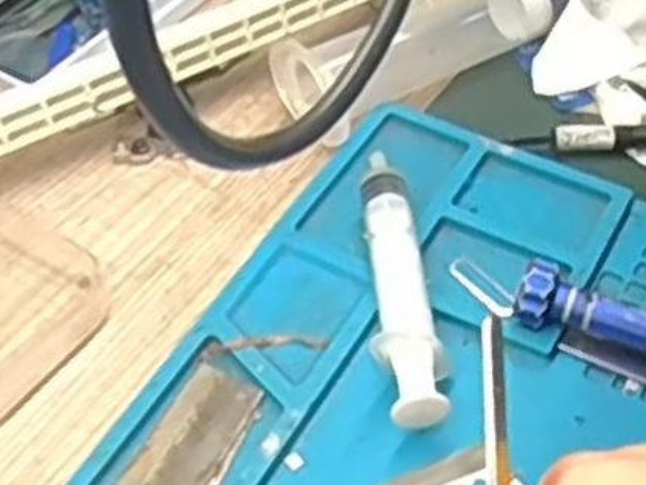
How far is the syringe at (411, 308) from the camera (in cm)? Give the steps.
Endpoints: (371, 156), (430, 427)
Physical size ≈ 7.7 cm
Size in the image = √((430 − 371)² + (427 − 156)²) = 277 px
Focal length ≈ 1120 px
Distance = focal length × physical size / size in the image = 1120 × 7.7 / 277 = 31.1 cm
